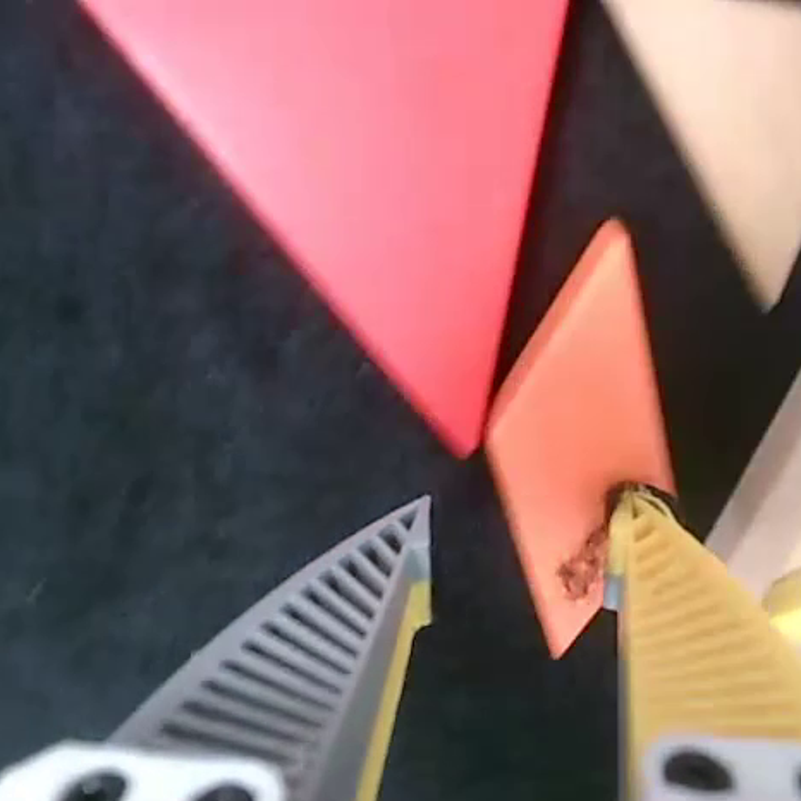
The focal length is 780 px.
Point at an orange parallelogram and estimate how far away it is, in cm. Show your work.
Position in the image: (571, 432)
Endpoints: (486, 456), (662, 425)
Apparent span = sqrt((662 - 486)^2 + (456 - 425)^2) = 179 px
Physical span ≈ 2.7 cm
Depth = focal length * physical span / apparent span = 780 * 2.7 / 179 = 11.8 cm
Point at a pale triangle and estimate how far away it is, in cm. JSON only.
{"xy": [753, 122], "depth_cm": 9.6}
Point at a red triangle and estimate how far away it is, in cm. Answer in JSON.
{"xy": [358, 172], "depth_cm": 9.8}
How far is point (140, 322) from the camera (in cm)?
11.2
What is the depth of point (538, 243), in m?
0.106
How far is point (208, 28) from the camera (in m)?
0.089
